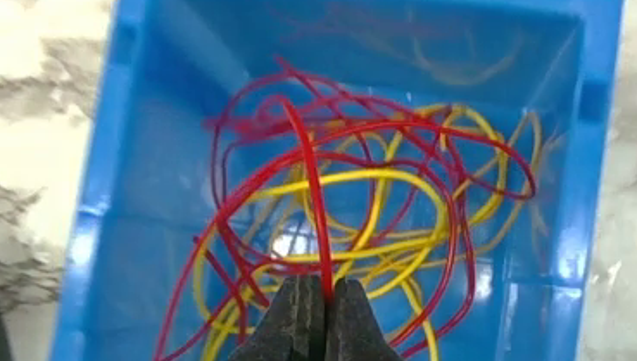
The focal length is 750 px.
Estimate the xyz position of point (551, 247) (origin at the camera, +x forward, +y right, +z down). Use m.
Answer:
(0.209, 0.066, 0.019)

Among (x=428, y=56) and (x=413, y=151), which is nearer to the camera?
(x=428, y=56)

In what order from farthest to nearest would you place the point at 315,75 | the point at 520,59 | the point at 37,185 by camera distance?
1. the point at 37,185
2. the point at 315,75
3. the point at 520,59

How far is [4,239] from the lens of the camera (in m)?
0.351

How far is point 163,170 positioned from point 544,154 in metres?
0.131

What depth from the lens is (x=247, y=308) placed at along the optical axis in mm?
320

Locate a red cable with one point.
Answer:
(308,170)

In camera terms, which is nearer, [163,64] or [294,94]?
[163,64]

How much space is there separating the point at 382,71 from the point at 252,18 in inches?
2.35

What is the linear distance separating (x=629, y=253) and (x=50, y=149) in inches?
10.32

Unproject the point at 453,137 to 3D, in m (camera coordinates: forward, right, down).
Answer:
(0.312, 0.057, -0.018)

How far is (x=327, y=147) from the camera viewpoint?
321mm

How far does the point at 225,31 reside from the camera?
27.0cm

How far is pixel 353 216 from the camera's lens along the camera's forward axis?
0.317 m

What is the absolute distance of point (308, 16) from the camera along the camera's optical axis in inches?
9.84

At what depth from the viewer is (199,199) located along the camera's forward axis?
0.304 metres

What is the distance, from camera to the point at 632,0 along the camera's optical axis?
32.1cm

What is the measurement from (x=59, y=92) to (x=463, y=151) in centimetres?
18.9
